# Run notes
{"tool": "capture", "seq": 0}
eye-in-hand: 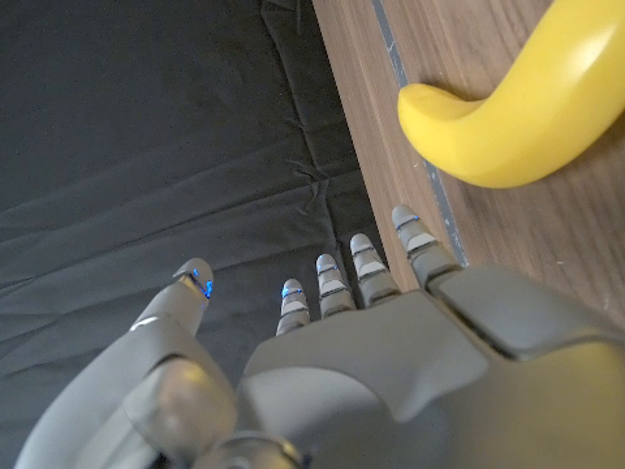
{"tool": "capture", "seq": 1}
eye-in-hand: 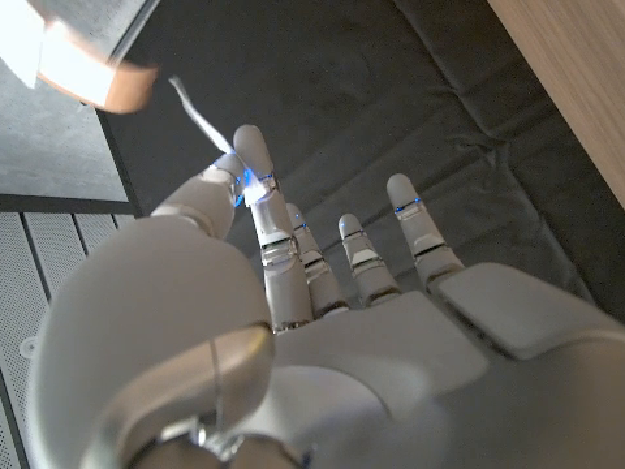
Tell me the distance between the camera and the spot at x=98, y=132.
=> 105.8 centimetres
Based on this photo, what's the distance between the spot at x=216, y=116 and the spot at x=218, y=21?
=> 20.3 centimetres
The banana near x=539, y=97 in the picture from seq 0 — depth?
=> 10.0 centimetres
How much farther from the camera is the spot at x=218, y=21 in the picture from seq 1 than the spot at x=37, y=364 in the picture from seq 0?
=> 15.9 centimetres
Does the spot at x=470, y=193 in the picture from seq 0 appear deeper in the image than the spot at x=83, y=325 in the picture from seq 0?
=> no
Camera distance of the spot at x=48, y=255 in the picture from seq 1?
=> 109.0 centimetres
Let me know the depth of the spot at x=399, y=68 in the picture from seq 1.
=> 54.7 centimetres
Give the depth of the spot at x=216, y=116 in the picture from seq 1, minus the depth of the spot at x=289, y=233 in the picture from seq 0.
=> 12.8 centimetres
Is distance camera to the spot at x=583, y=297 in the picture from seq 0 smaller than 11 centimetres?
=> no
